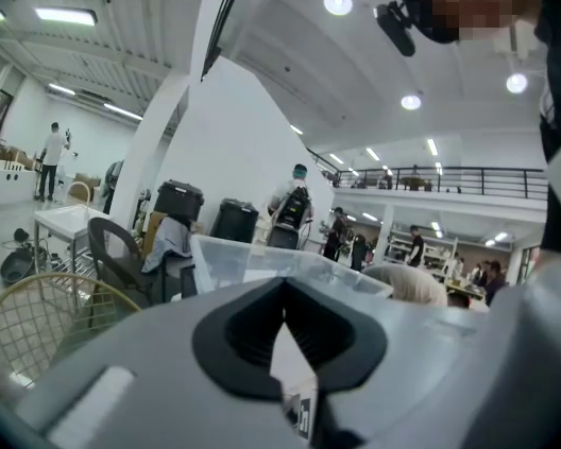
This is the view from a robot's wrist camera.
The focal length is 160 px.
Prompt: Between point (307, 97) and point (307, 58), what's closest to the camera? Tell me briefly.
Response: Going with point (307, 58).

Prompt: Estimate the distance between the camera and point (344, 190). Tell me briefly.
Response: About 5.89 m.

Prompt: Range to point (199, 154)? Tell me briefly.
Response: About 2.34 m from the camera.

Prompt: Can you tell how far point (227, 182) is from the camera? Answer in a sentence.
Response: It's roughly 2.72 m from the lens.

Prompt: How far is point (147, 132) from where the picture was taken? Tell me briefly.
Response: Depth: 1.25 m.

